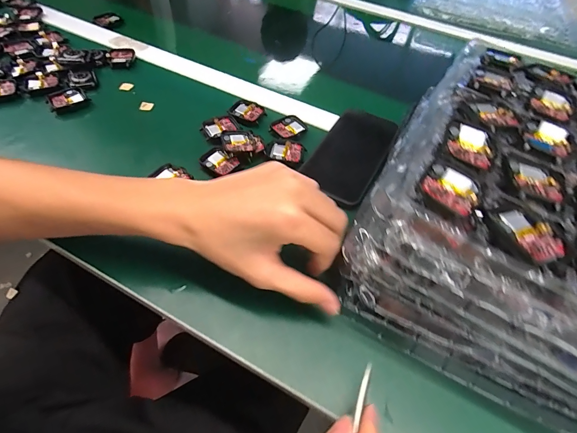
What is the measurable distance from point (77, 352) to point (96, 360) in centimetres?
2.6

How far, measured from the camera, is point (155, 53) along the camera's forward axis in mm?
523

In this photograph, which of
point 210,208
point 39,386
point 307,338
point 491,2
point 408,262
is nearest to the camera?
point 408,262

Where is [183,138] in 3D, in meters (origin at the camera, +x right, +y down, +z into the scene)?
(-0.153, -0.114, 0.472)

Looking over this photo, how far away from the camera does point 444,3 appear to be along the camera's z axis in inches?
27.06

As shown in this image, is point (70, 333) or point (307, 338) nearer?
point (307, 338)

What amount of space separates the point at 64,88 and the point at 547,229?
1.811 feet

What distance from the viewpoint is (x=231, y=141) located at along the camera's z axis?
382 mm

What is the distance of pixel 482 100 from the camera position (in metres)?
0.268

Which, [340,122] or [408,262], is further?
[340,122]

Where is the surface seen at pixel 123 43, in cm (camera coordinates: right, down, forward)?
(-26.8, -28.2, 52.4)

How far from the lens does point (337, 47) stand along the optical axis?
39.17 inches

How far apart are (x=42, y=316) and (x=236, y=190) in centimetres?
32.8

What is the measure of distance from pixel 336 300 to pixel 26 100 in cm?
47.0

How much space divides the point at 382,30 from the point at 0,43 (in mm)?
884

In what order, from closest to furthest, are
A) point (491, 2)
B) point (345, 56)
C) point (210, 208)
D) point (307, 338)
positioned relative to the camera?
point (210, 208) → point (307, 338) → point (491, 2) → point (345, 56)

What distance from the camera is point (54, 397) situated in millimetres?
377

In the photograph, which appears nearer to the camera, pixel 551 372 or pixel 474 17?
pixel 551 372

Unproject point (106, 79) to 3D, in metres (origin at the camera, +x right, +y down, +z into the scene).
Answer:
(-0.266, -0.200, 0.469)

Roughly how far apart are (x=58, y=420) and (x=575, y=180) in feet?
1.725

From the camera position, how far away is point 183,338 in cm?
74.2

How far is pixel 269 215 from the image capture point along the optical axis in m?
0.220

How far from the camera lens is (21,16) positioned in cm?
55.5
